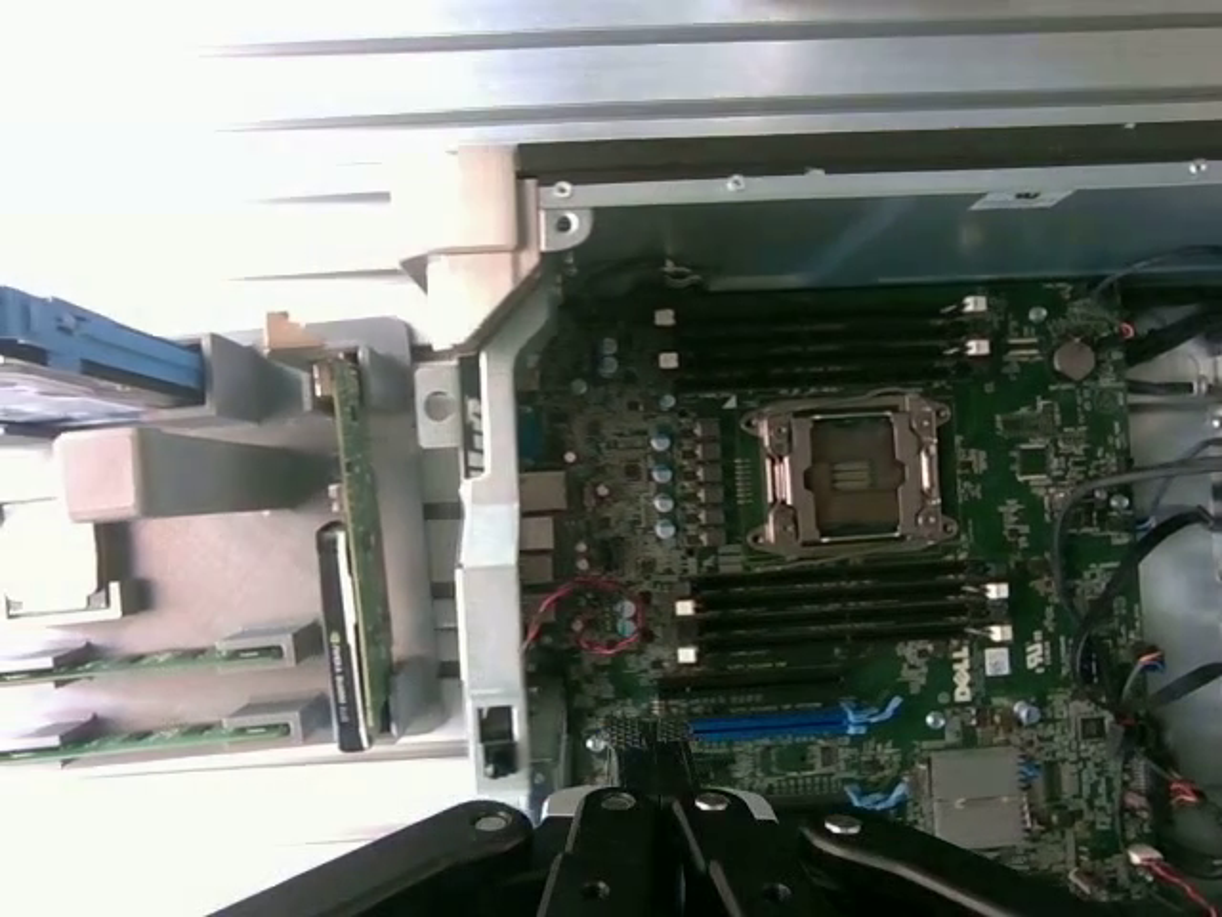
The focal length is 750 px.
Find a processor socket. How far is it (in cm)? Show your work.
Location: (850, 463)
Opposite edges: (766, 481), (936, 470)
Size in the image = √((936 - 766)² + (481 - 470)²) = 170 px
Actual size ≈ 8.3 cm
Depth = focal length · actual size / size in the image = 750 · 8.3 / 170 = 36.6 cm
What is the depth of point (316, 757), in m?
0.371
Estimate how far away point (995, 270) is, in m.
0.354
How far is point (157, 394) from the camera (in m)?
0.309
